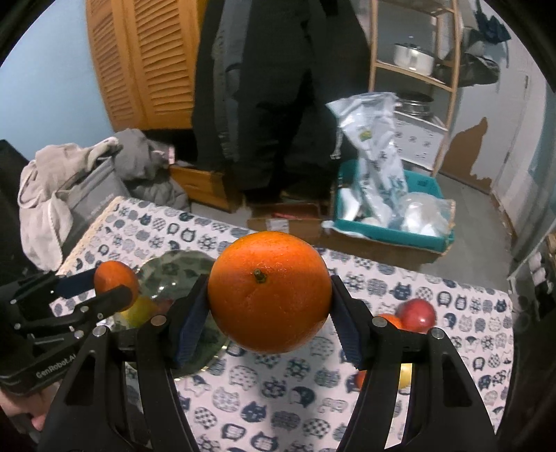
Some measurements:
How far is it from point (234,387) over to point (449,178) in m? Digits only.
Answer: 1.820
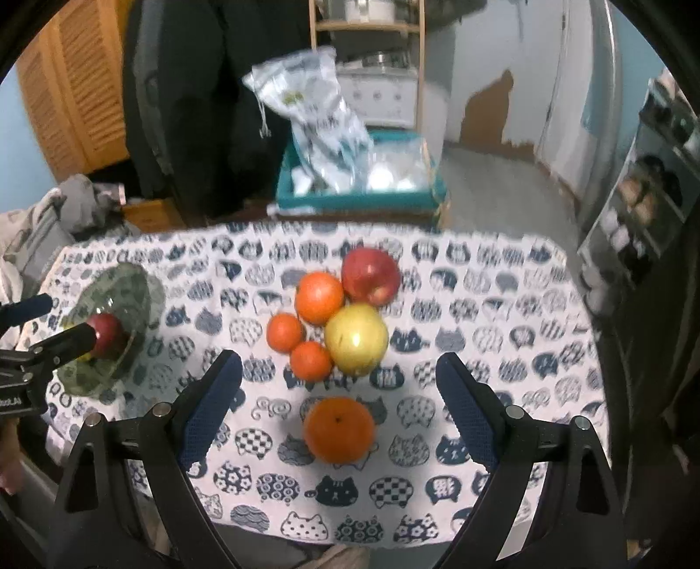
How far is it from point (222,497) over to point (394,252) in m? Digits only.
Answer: 0.373
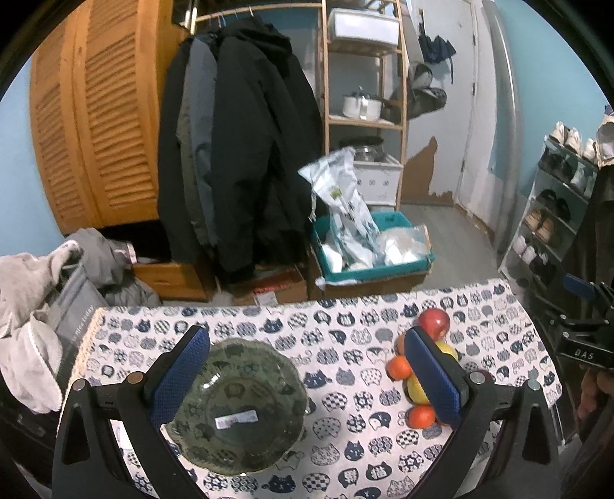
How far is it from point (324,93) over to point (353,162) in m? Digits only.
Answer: 0.271
